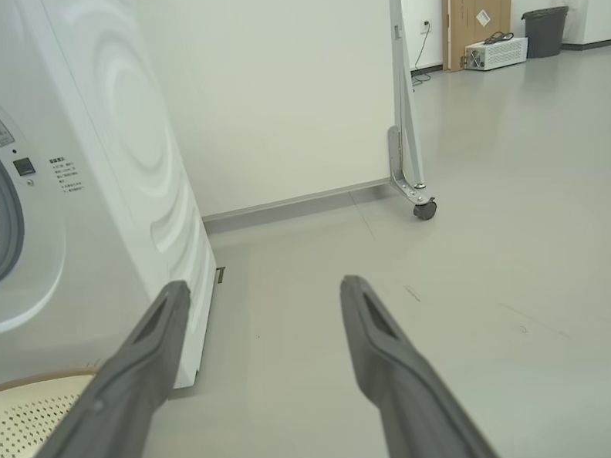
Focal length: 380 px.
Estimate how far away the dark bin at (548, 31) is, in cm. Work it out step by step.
True span ≈ 26.2 cm
Edges: (526, 35), (563, 30)
Span in pixels = sqrt((563 - 526)^2 + (35 - 30)^2) = 37 px
Distance = focal length * true span / span in pixels = 380 * 26.2 / 37 = 269.1 cm
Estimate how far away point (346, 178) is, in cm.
114.1
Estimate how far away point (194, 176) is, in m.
1.11
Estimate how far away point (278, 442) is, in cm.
56.7
